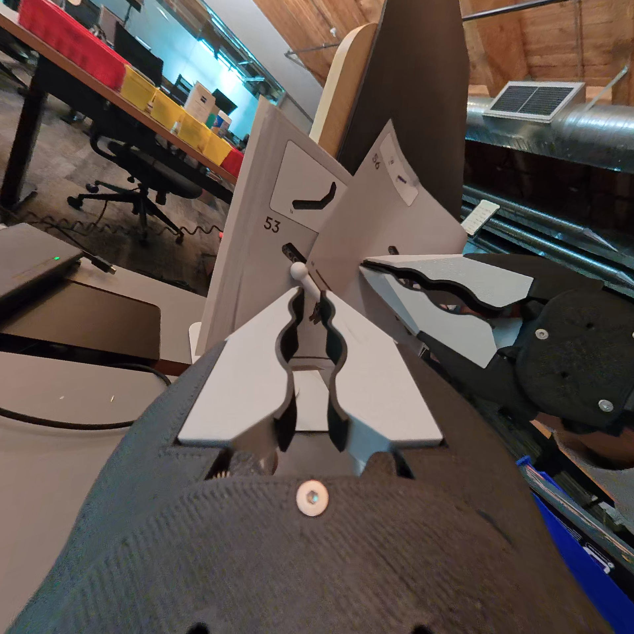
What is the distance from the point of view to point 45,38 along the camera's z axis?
0.876 metres

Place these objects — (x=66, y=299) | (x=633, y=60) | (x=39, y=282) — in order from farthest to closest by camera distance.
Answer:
(x=633, y=60) > (x=66, y=299) > (x=39, y=282)

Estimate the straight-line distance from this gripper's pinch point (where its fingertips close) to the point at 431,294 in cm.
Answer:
10.2

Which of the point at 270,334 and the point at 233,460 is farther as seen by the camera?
the point at 270,334

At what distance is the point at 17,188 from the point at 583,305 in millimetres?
2033

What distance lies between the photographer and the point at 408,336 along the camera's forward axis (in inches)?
9.43

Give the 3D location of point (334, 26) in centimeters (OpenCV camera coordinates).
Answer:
(28.4, -475.8, 435.3)

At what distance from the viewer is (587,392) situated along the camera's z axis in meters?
0.135

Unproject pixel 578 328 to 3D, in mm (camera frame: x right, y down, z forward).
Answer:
(139, 6, 142)

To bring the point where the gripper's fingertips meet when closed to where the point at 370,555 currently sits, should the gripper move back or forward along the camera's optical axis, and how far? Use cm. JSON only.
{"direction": "back", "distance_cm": 10.9}

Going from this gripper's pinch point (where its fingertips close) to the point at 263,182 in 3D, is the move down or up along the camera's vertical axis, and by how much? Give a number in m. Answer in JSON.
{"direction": "up", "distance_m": 0.052}

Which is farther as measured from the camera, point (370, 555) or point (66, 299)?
point (66, 299)

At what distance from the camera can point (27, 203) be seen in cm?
140.2

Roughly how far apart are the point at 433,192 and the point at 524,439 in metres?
3.384

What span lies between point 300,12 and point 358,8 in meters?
1.410

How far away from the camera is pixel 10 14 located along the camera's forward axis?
2.958 ft

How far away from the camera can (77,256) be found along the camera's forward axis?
0.292 meters

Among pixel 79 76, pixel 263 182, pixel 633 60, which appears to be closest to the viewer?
pixel 263 182

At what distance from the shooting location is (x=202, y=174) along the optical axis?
1301 mm

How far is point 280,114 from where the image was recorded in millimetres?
126

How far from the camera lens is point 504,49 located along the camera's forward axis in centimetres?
277.4

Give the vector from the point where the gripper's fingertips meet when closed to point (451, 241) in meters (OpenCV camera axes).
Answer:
(0.129, -0.058, 0.103)

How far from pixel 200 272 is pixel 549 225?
505.6 centimetres

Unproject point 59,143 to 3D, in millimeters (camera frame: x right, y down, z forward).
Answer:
(-2109, -1417, 2177)

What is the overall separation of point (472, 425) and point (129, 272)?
0.424 m

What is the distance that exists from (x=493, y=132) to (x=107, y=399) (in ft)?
12.672
